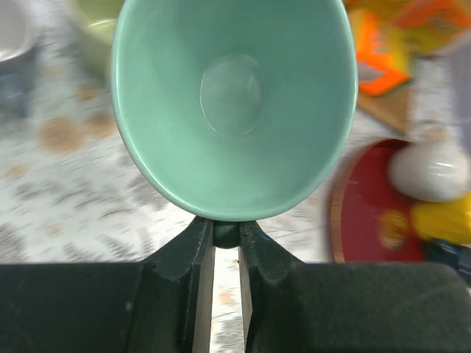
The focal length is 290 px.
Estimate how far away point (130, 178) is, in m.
0.317
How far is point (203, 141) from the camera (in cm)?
14.0
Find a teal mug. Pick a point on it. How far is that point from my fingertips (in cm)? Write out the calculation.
Where the fingertips would meet: pixel (227, 214), depth ≈ 14.9 cm
Teal mug: pixel (234, 91), depth ≈ 14.5 cm
Forward = object depth - fingertip depth = 14.5 - 14.9 = -0.4 cm
Right of the fingertips ≈ 0.4 cm
Down from the fingertips ≈ -6.2 cm
Distance = √(forward² + right² + down²) = √((-0.4)² + 0.4² + (-6.2)²) = 6.2 cm
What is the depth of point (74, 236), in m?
0.286
